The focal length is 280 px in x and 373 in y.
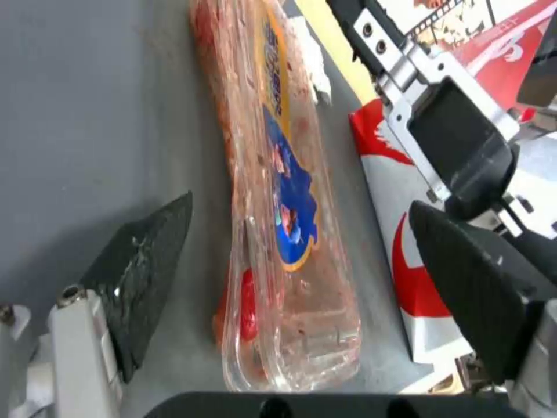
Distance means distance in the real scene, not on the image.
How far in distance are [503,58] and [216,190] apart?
0.31 m

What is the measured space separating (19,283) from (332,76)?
451 mm

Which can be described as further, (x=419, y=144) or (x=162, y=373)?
(x=419, y=144)

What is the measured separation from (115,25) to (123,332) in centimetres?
12.1

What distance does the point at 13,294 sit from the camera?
3.27 inches

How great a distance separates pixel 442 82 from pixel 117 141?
149mm

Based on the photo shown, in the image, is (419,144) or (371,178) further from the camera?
(371,178)

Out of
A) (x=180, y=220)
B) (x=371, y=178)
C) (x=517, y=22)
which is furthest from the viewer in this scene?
(x=371, y=178)

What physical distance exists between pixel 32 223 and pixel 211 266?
2.91 inches

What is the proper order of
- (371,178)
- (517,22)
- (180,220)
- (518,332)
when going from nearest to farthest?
(518,332) → (180,220) → (517,22) → (371,178)

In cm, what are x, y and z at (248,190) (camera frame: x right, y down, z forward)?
(-1.3, -0.6, 12.5)

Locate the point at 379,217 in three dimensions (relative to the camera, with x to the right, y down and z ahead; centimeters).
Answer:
(14.3, 0.9, 39.8)

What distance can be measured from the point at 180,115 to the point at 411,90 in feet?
0.40

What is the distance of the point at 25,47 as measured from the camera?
104mm

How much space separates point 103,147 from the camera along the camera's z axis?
118mm

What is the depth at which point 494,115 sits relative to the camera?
0.385ft

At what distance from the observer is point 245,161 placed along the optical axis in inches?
5.14

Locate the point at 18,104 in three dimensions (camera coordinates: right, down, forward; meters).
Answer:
(-0.090, -0.027, 0.098)

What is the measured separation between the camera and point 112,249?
0.281ft

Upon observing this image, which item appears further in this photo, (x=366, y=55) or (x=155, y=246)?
(x=366, y=55)

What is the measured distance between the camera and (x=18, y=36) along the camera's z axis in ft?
0.34

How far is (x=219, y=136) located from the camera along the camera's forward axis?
18.2 cm

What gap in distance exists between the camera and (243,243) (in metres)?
0.12
